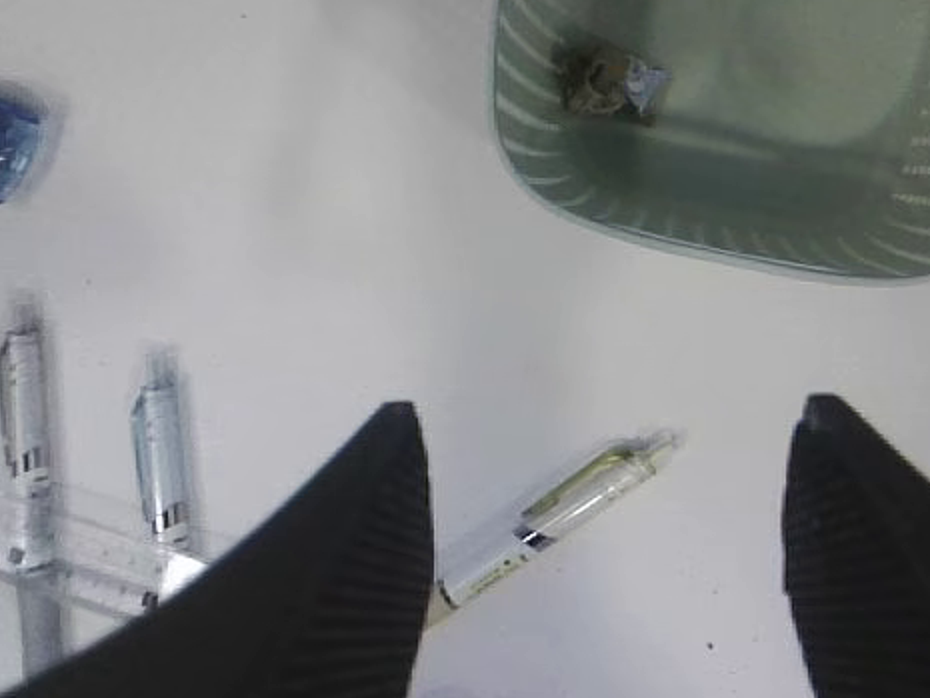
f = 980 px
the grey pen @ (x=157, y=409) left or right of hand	Left
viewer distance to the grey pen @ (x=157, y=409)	35.0 cm
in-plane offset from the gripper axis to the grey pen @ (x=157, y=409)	Left: 15.4 cm / down: 13.2 cm
